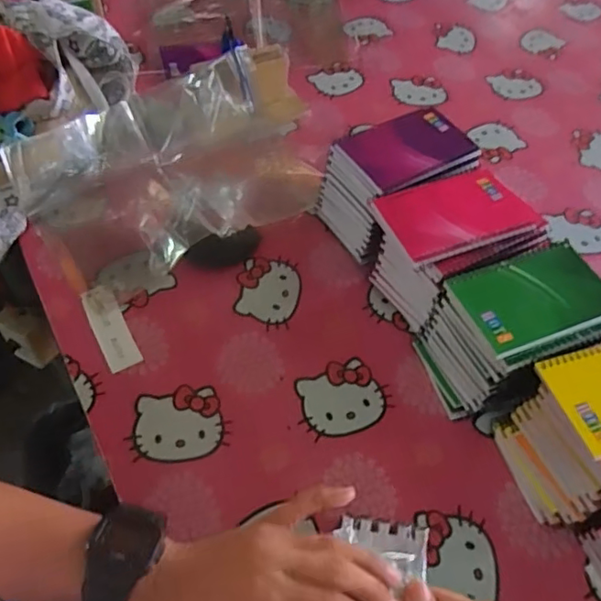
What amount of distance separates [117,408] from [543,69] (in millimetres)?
813

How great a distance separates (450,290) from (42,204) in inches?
18.66

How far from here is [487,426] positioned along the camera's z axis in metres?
0.533

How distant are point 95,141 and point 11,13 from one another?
16.8 centimetres

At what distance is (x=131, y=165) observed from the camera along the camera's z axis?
2.318 ft

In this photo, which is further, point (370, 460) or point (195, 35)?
point (195, 35)

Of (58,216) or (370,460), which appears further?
(58,216)

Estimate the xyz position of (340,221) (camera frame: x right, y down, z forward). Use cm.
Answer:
(4.4, -8.8, 63.2)

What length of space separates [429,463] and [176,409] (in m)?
0.237

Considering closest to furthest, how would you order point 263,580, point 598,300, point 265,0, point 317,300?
point 263,580, point 598,300, point 317,300, point 265,0

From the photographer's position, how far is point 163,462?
504 mm

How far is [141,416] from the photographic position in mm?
525

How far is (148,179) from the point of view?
697mm

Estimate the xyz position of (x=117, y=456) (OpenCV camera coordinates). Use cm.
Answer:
(-16.2, 13.8, 50.4)

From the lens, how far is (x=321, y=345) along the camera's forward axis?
580mm

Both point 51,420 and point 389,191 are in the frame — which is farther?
point 51,420

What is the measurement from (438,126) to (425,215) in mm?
138

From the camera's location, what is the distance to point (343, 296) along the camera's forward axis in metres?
0.620

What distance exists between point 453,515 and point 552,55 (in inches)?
30.59

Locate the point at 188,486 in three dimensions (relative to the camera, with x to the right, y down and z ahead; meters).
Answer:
(-0.097, 0.160, 0.492)

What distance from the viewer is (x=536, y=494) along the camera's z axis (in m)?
0.484

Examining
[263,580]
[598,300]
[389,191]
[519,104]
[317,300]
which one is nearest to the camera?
[263,580]

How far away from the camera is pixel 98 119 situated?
26.56 inches
